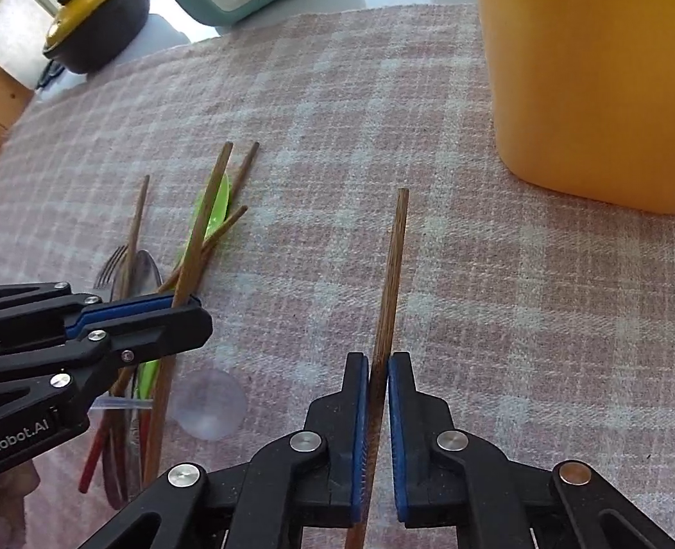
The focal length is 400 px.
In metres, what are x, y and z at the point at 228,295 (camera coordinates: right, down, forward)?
(-0.059, 0.011, 0.209)

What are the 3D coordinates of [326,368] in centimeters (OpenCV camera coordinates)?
(-0.5, 4.3, 17.9)

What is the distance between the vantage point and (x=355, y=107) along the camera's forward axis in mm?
224

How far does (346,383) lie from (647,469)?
139 mm

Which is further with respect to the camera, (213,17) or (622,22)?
(213,17)

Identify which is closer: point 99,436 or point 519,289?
point 519,289

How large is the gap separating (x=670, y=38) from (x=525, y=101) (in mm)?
65

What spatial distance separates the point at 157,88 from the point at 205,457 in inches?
12.27

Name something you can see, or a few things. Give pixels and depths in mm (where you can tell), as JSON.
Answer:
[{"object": "tall yellow container", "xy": [630, 79], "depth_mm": 82}, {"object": "yellow lid", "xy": [90, 2], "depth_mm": 322}, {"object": "clear plastic spoon", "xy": [210, 402]}]

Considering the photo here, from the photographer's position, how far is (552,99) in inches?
4.35

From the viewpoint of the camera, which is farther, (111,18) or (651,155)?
(111,18)

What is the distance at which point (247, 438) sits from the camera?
17.9 cm

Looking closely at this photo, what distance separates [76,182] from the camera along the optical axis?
1.020 ft

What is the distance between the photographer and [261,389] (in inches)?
7.31

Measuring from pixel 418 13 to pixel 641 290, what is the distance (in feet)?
0.778

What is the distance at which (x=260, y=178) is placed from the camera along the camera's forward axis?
0.748ft

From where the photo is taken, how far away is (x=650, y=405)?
123 millimetres

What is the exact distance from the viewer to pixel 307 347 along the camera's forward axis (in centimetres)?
18.5
